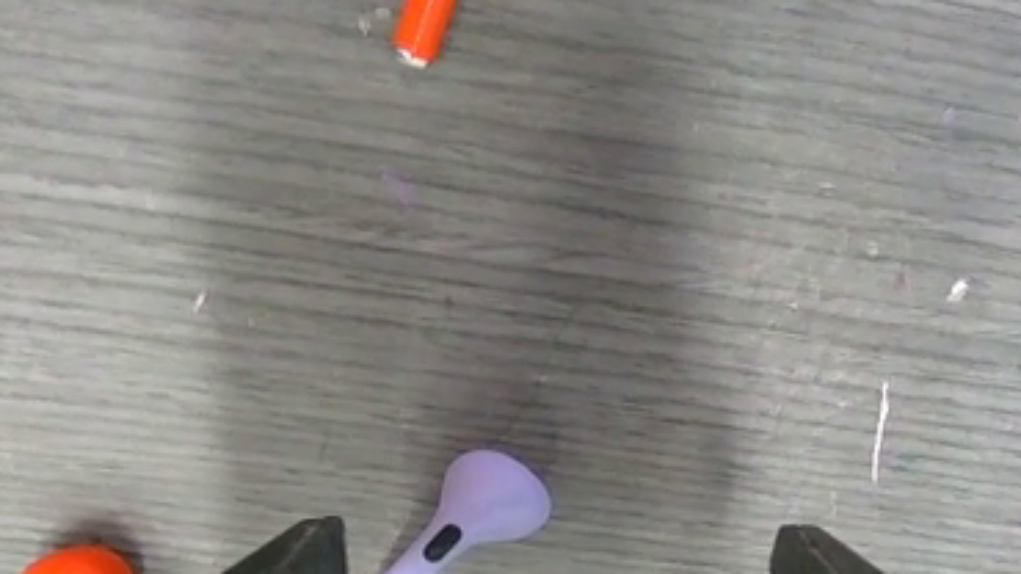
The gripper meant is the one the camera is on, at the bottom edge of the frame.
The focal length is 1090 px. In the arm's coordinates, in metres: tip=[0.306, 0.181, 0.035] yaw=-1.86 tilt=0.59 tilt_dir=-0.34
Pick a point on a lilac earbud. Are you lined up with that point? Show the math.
Lilac earbud: pixel (492, 500)
Spot straight below the gripper: (554, 492)
Gap right in the picture ≈ -0.009 m
Gap up in the picture ≈ 0.000 m
Picture right, in the arm's axes = (cos(yaw), sin(yaw)) = (cos(-1.86), sin(-1.86)) = (-0.285, -0.958)
Picture up, in the arm's axes = (-sin(yaw), cos(yaw)) = (0.958, -0.285)
Move = gap right × picture right + gap up × picture up = -0.009 × (-0.285, -0.958) + 0.000 × (0.958, -0.285) = (0.003, 0.009) m
Goal = tip + move = (0.306, 0.181) + (0.003, 0.009) = (0.309, 0.190) m
Length of the move = √(0.003² + 0.009²) = 0.009 m
Lined up (within 0.02 m)? 0.009 < 0.02, so yes
